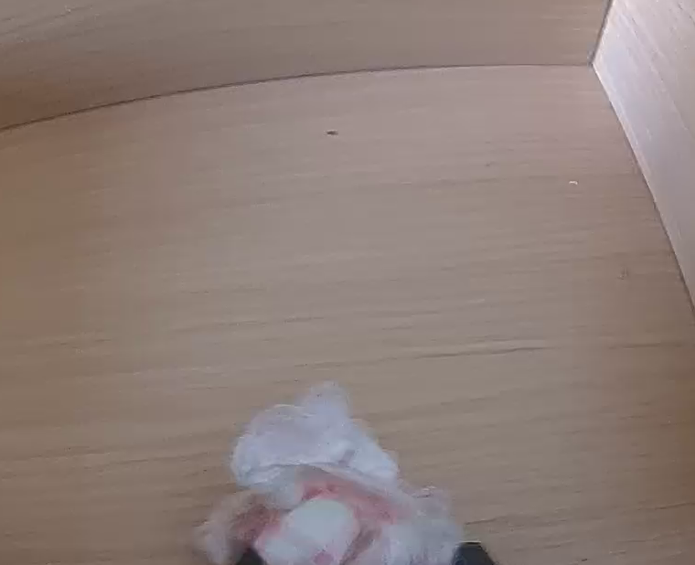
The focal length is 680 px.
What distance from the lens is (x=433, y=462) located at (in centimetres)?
17.1

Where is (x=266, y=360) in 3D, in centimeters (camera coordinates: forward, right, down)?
(18.8, -2.3, 2.2)

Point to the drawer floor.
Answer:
[169,290]

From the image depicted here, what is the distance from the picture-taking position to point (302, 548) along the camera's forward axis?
0.12 m

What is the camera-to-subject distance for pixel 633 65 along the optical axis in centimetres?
22.5

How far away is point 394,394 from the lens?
18.1cm

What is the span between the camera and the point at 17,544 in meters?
0.16

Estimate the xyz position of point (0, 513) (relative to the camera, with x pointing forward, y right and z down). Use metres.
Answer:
(0.167, -0.100, 0.061)

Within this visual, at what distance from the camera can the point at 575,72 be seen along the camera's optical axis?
251 mm

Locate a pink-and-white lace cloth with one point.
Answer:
(336,510)

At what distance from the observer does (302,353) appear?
0.620 feet

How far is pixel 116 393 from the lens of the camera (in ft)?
0.61
